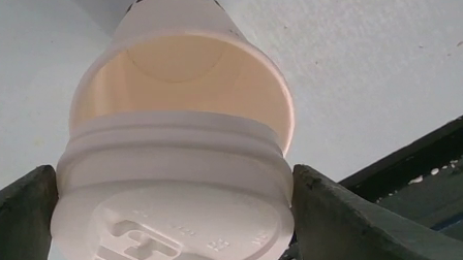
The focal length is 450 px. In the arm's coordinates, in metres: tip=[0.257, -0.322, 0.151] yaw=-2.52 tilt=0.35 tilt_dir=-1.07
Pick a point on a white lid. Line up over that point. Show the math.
White lid: at (172, 219)
Going straight down, the gripper lands at: (174, 173)
Gap right in the picture ~ -0.001 m
Gap up in the picture ~ 0.003 m
Picture right, in the arm's axes = (cos(yaw), sin(yaw)) = (cos(-2.52), sin(-2.52)) = (-0.813, -0.582)
Picture up, in the arm's axes = (-sin(yaw), cos(yaw)) = (0.582, -0.813)
Move = gap right * picture right + gap up * picture up = -0.001 * (-0.813, -0.582) + 0.003 * (0.582, -0.813) = (0.003, -0.002) m
New position = tip + move = (0.257, -0.322) + (0.003, -0.002) = (0.260, -0.324) m
Distance to move = sqrt(0.003**2 + (-0.002)**2) = 0.004 m
Lined up before the move (within 0.02 m)? 0.004 < 0.02, so yes
